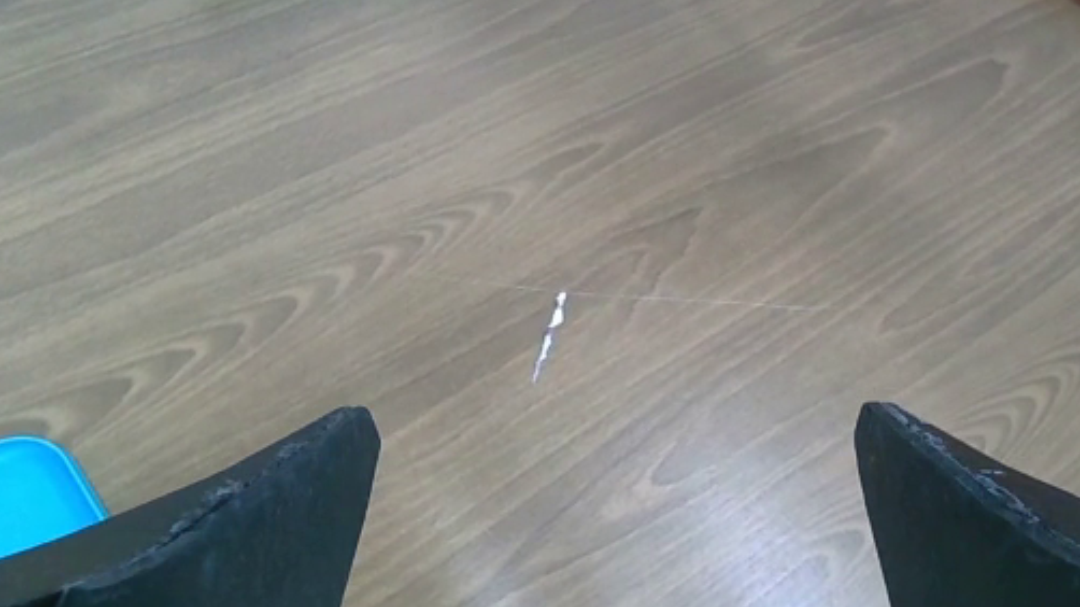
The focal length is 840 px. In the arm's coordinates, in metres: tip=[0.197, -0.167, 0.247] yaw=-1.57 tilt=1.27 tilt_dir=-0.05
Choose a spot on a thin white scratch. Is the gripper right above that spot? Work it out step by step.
Thin white scratch: at (560, 317)
Where the gripper would land: (523, 568)
Gap right in the image ≈ 0.013 m
Gap up in the image ≈ 0.121 m
Image right, in the arm's axes = (cos(yaw), sin(yaw)) = (cos(-1.57), sin(-1.57)) = (0.001, -1.000)
Image up, in the arm's axes = (-sin(yaw), cos(yaw)) = (1.000, 0.001)
Move = gap right × image right + gap up × image up = 0.013 × (0.001, -1.000) + 0.121 × (1.000, 0.001) = (0.121, -0.013) m
Target = tip + move = (0.197, -0.167) + (0.121, -0.013) = (0.318, -0.180) m
Distance to move = √(0.121² + (-0.013)²) = 0.122 m
Lined up (within 0.02 m)? 0.122 ≥ 0.02, so no
